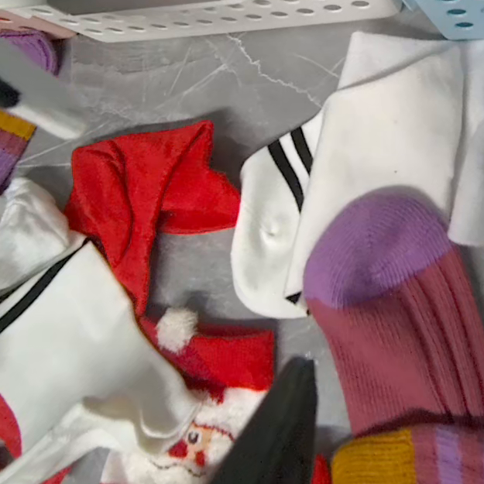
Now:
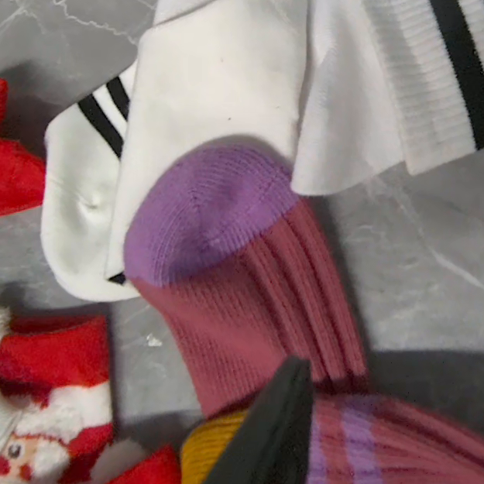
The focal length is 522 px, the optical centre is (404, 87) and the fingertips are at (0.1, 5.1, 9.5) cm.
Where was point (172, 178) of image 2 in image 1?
[350, 217]
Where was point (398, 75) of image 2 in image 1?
out of view
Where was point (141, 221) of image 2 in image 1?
[322, 250]
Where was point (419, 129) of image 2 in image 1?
out of view
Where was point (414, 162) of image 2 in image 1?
out of view
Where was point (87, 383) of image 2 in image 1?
[255, 388]
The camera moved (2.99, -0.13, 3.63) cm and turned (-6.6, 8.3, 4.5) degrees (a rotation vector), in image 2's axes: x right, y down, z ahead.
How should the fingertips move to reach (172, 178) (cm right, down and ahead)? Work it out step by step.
In image 1: (350, 217)
Lens distortion: small
With the camera's turn undone = (350, 217) rotated by (6.6, -8.3, -4.5) degrees = (282, 164)
Disparity in x = 282 - 172 = 110 px
Pixels from centre = 282 - 404 = -122 px
Depth = (focal length * move right - pixels from centre * move ahead) / disparity = (522 * 2.99 - (-122) * 3.63) / 110 = (1560.78 - (-442.86)) / 110 = 2003.64 / 110 = 18.2 cm
Right of the camera: about -8.1 cm
Down from the camera: about 3.0 cm
From the fingertips = (right, down, depth) - fingertips = (-8.1, 3.0, 18.2) - (0.1, 5.1, 9.5) = (-8.2, -2.1, 8.7) cm
Is that point where the fingertips would close? no
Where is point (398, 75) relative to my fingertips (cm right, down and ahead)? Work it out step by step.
In image 1: out of view, so can't triangulate
Depth by eye: about 18.5 cm
Right of the camera = (x - centre x) * depth / focal length = (398 - 404) * 18.5 / 522 = -0.2 cm
Down from the camera = (y - centre y) * depth / focal length = (75 - 87) * 18.5 / 522 = -0.4 cm
From the fingertips = (right, down, depth) - fingertips = (-0.2, -0.4, 18.5) - (0.1, 5.1, 9.5) = (-0.3, -5.5, 9.0) cm
Is that point where the fingertips would close? no
